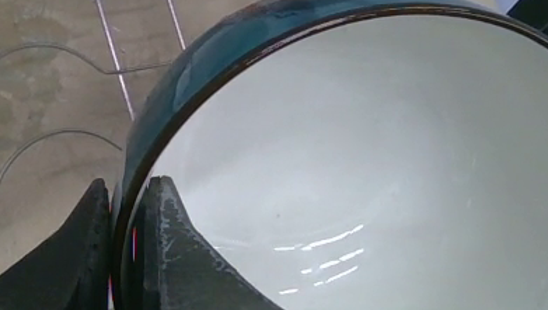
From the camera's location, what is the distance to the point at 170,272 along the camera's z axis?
3.56 inches

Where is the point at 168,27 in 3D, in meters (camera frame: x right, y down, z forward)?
(-0.063, -0.076, 0.349)

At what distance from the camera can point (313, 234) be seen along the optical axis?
18.1cm

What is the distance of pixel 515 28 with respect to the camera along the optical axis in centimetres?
12.9

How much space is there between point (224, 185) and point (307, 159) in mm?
25

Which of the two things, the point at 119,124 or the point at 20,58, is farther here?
the point at 119,124

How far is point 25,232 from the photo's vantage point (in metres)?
0.269

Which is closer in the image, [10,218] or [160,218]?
[160,218]

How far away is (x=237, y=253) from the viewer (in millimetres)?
170

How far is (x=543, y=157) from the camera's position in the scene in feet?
0.513

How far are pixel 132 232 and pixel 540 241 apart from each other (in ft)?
0.340

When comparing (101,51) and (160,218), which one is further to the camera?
(101,51)

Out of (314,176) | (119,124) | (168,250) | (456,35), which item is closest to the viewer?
(168,250)

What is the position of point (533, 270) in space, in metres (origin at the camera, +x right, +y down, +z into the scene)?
(0.063, 0.028, 0.166)

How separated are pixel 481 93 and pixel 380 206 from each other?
45mm

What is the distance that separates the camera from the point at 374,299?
0.186 meters

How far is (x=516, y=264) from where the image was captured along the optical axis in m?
0.169

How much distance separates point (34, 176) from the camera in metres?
0.276

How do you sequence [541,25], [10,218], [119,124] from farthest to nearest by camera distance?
[119,124] → [10,218] → [541,25]

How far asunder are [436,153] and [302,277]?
52 millimetres

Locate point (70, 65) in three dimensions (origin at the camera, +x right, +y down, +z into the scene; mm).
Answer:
(-106, -46, 300)

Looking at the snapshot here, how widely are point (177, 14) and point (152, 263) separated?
0.928 feet
